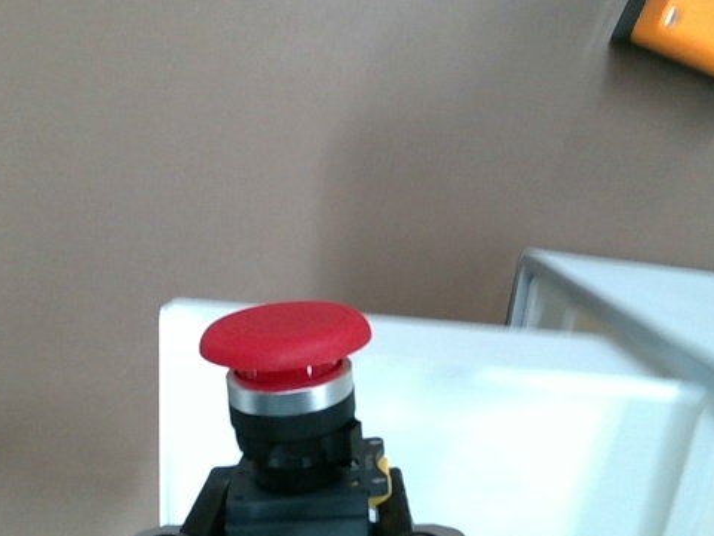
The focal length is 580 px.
Question: i need the depth for point [462, 260]
Answer in millimeters.
Answer: 398mm

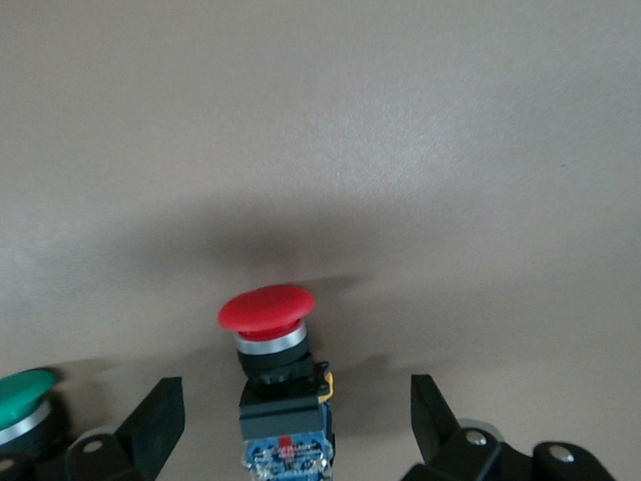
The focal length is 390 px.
Question: i need the depth for point [229, 263]
Answer in millimeters.
Answer: 178mm

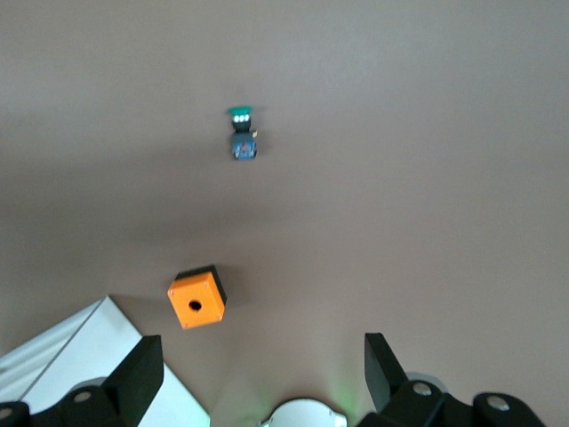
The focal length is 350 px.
Question: i need the depth for point [525, 377]
Answer in millimeters.
Answer: 728mm

